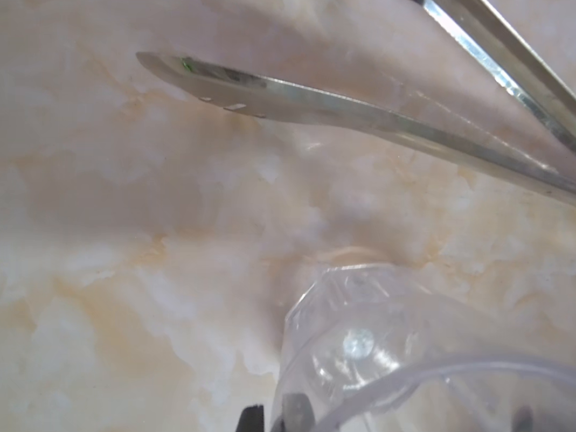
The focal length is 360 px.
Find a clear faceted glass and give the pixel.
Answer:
(363, 351)

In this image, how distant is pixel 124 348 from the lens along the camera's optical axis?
14.5cm

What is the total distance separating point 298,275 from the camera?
0.526ft

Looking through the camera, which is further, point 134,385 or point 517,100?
point 517,100

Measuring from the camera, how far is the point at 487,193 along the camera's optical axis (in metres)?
0.180

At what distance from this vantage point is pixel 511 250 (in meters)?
0.183

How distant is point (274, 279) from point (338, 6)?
4.63 inches

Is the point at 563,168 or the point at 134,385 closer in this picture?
the point at 134,385

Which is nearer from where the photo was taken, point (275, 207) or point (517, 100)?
point (275, 207)

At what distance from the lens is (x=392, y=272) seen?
0.169 metres

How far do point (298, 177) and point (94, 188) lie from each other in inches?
3.35

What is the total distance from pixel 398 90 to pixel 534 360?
13.7 cm

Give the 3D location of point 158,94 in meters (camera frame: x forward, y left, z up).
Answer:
(0.149, 0.054, 0.047)

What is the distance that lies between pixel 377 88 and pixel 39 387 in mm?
185

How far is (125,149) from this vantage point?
0.479 ft

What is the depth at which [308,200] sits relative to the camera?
6.37 inches

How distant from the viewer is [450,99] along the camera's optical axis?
177mm

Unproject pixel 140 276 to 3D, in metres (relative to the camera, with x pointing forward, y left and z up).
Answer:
(0.146, 0.061, -0.023)
